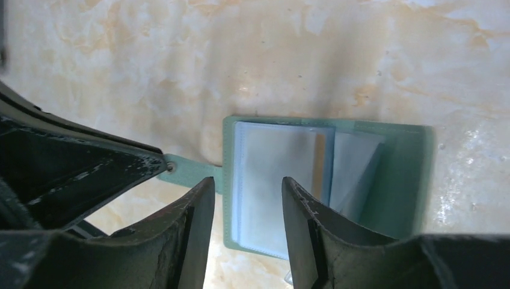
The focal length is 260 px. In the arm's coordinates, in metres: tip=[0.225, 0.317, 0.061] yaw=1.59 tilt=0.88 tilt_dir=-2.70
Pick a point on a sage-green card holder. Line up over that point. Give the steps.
Sage-green card holder: at (392, 213)
Where the gripper would land: (273, 171)
Gap right in the picture ≈ 0.076 m
Gap up in the picture ≈ -0.021 m
Picture right, in the arm's axes = (cos(yaw), sin(yaw)) = (cos(1.59), sin(1.59)) = (-0.019, 1.000)
Picture up, in the arm's axes = (-sin(yaw), cos(yaw)) = (-1.000, -0.019)
Move = gap right * picture right + gap up * picture up = 0.076 * (-0.019, 1.000) + (-0.021) * (-1.000, -0.019) = (0.020, 0.076) m
Target = tip + move = (0.225, 0.317) + (0.020, 0.076) = (0.245, 0.393) m
Length of the move = sqrt(0.020^2 + 0.076^2) = 0.079 m
Lined up already (within 0.02 m)? 0.079 >= 0.02, so no
